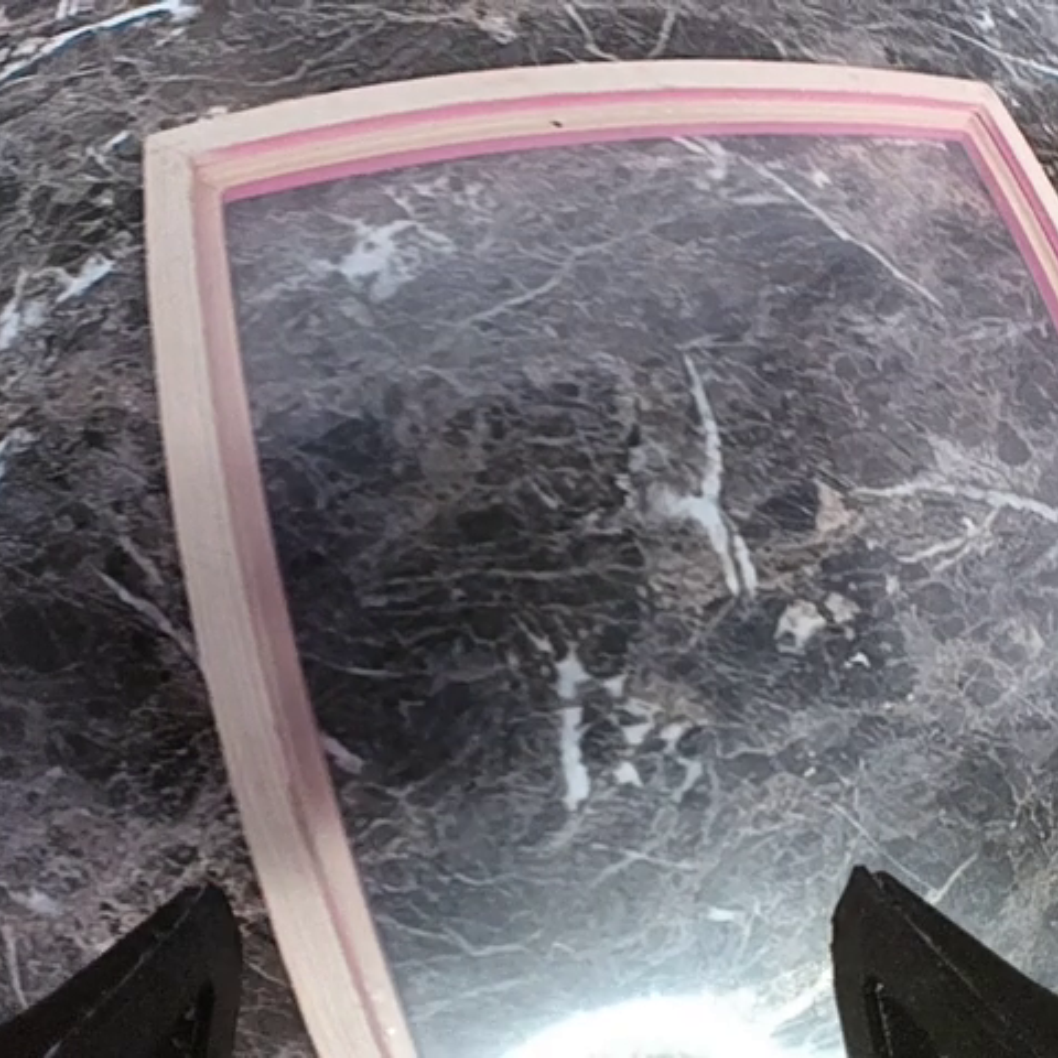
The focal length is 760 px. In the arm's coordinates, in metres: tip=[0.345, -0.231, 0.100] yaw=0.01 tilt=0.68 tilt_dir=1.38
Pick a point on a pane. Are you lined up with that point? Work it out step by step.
Pane: pixel (708, 563)
Going straight down, the gripper lands at: (483, 837)
Offset right in the image ≈ 0.062 m
Offset up in the image ≈ 0.069 m
Image right, in the arm's axes = (cos(yaw), sin(yaw)) = (cos(0.01), sin(0.01)) = (1.000, 0.010)
Image up, in the arm's axes = (-sin(yaw), cos(yaw)) = (-0.010, 1.000)
Move = offset right * image right + offset up * image up = 0.062 * (1.000, 0.010) + 0.069 * (-0.010, 1.000) = (0.061, 0.070) m
New position = tip + move = (0.345, -0.231) + (0.061, 0.070) = (0.406, -0.161) m
Length of the move = sqrt(0.061^2 + 0.070^2) = 0.093 m
Lined up (within 0.02 m)? 0.093 >= 0.02, so no
